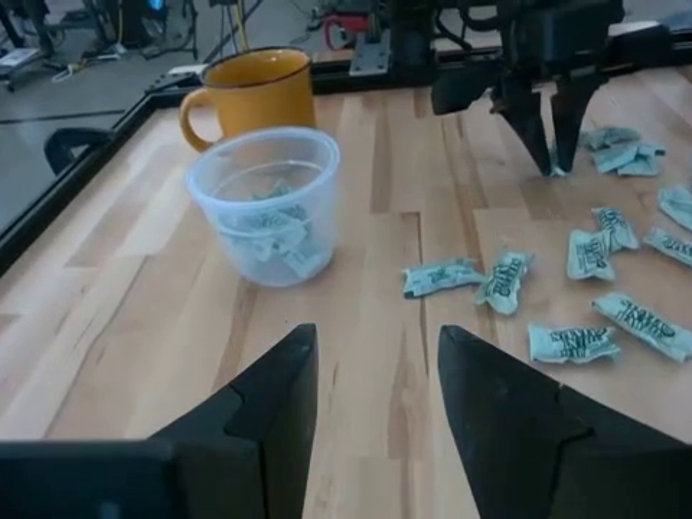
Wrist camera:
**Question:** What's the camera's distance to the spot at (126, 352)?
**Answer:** It's about 31.4 centimeters away.

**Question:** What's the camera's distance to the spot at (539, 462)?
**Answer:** It's about 6.4 centimeters away.

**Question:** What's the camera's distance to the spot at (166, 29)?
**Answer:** It's about 375.2 centimeters away.

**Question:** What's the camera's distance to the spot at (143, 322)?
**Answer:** It's about 33.4 centimeters away.

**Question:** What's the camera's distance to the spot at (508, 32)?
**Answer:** It's about 38.0 centimeters away.

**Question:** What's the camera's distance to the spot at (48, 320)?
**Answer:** It's about 34.5 centimeters away.

